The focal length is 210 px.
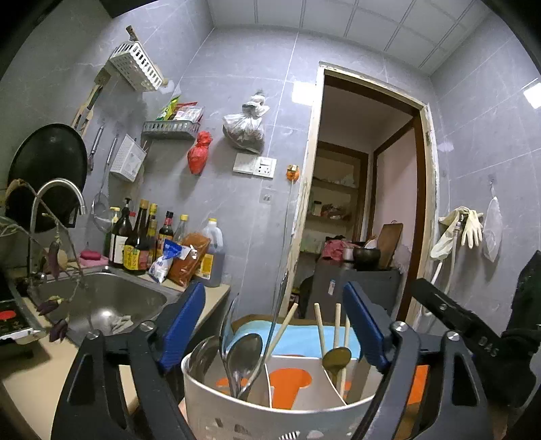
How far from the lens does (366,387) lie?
5.78 inches

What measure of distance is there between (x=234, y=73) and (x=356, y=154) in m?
1.692

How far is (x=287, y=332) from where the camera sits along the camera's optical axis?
0.428 metres

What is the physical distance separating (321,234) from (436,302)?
2085 mm

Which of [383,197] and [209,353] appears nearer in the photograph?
[209,353]

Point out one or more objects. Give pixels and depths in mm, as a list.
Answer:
- white caddy [236, 402]: 94 mm

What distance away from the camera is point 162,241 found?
73.6cm

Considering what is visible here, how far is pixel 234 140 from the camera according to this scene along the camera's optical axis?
30.25 inches

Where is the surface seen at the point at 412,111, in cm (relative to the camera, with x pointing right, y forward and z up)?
(92.6, 97.4, 77.0)

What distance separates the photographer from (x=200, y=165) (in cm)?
77.9

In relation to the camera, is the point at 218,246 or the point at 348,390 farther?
the point at 218,246

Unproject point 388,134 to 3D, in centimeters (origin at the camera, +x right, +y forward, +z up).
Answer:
(114.0, 164.9, 91.7)

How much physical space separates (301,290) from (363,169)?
1445 mm

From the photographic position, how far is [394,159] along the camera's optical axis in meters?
1.565

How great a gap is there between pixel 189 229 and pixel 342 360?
0.791m

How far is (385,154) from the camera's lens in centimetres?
174.3

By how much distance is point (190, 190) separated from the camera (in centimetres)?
82.9

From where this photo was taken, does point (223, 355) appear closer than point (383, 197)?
Yes
